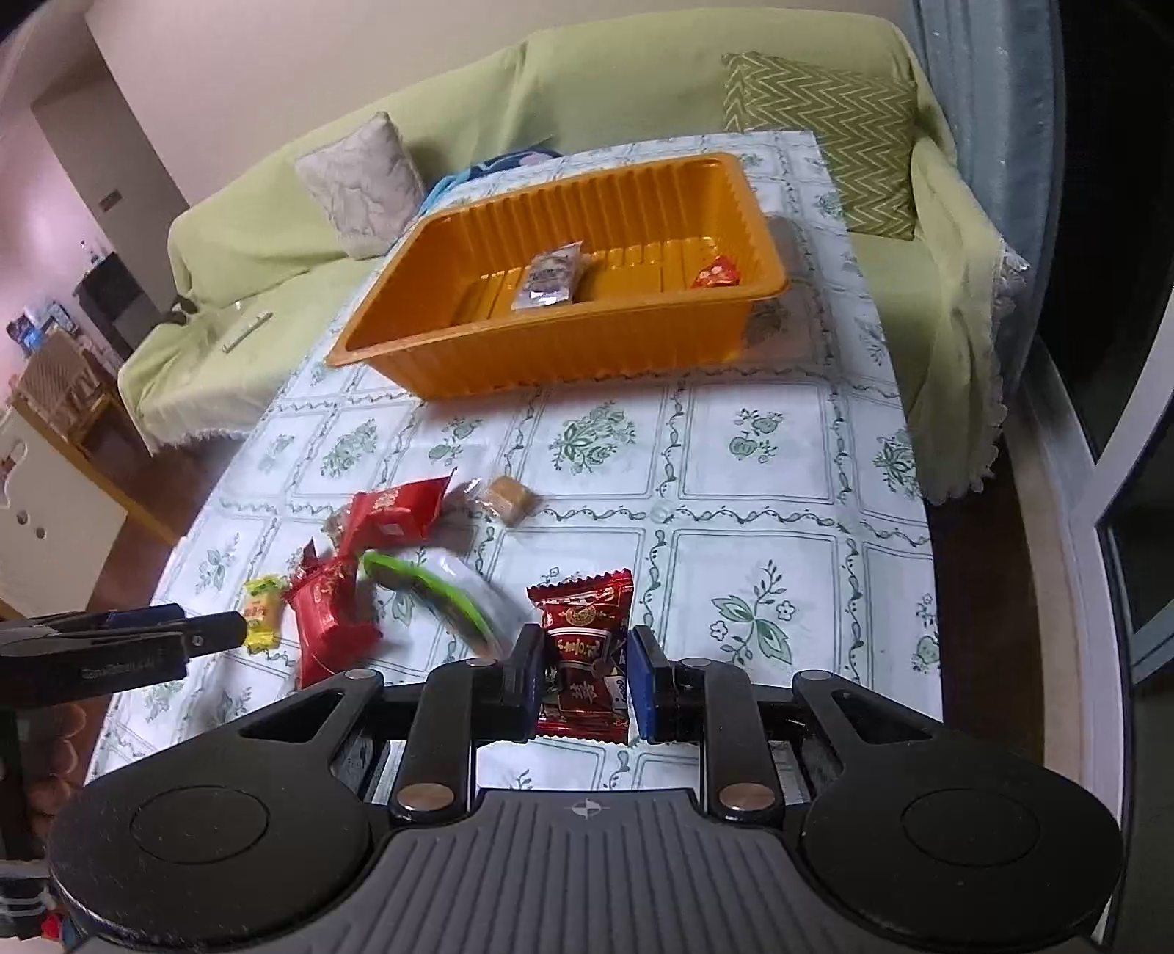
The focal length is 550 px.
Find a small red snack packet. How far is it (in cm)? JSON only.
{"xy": [585, 614], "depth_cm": 13.8}
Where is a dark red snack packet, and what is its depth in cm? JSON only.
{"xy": [397, 514], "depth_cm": 26.8}
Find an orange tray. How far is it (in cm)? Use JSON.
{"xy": [650, 306], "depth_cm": 25.4}
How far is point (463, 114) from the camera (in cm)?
114.7
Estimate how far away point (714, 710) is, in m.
0.079
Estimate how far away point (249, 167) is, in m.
1.579
